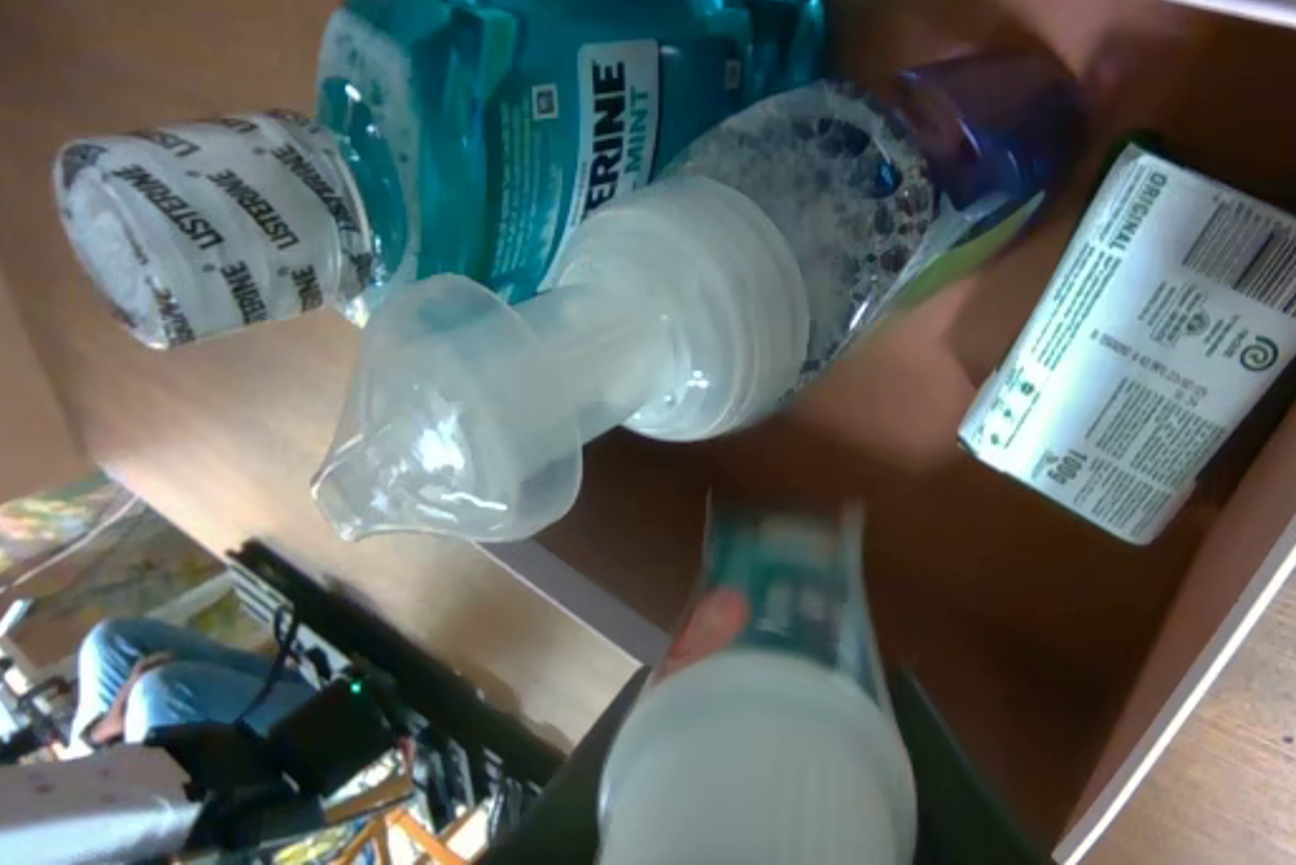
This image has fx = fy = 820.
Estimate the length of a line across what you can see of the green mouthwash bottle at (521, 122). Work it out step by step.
Real size ≈ 15.2 cm
Opposite edges: (56, 185), (790, 87)
Size in pixels = √((790 − 56)² + (185 − 87)²) = 741 px
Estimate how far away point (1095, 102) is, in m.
0.20
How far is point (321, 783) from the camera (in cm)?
51.1
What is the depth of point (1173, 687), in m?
0.15
